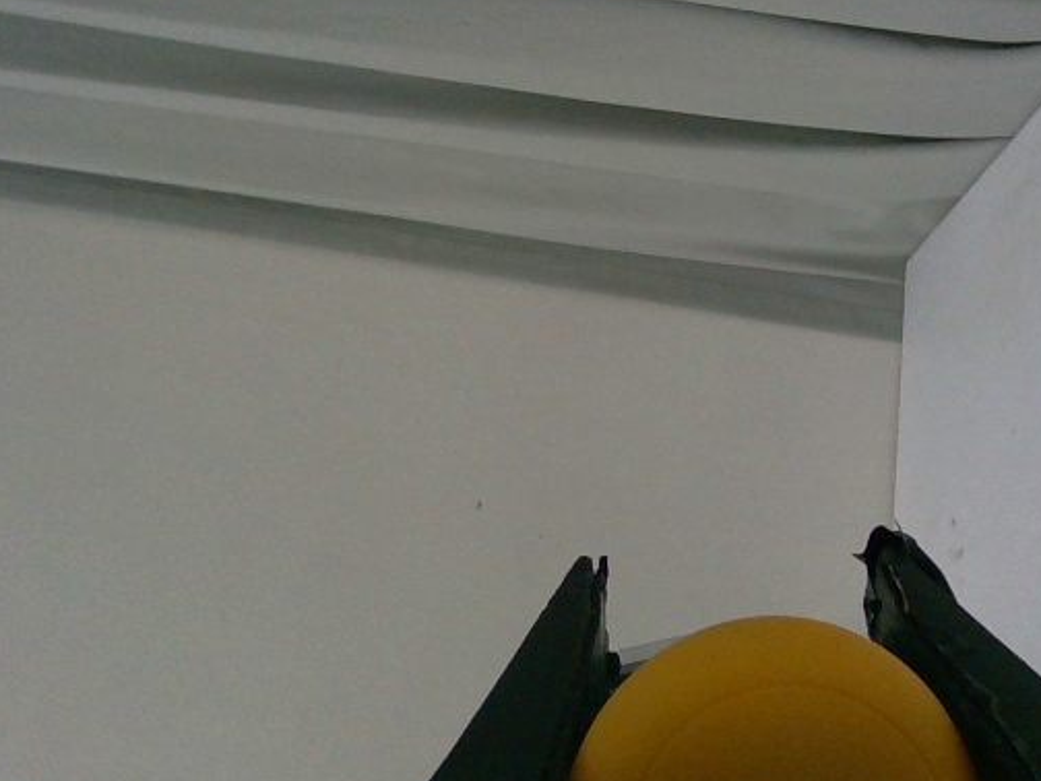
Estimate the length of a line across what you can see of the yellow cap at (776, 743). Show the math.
True size ≈ 3.3 cm
Endpoints: (585, 743), (961, 743)
Apparent size = 961 - 585 = 376 px
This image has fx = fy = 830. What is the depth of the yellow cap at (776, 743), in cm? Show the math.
Distance = focal length * true size / apparent size = 830 * 3.3 / 376 = 7.3 cm
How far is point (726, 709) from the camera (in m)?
0.069
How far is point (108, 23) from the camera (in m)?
0.562
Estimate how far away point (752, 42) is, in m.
0.543
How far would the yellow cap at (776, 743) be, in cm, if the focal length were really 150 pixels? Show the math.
Distance = focal length * true size / apparent size = 150 * 3.3 / 376 = 1.3 cm
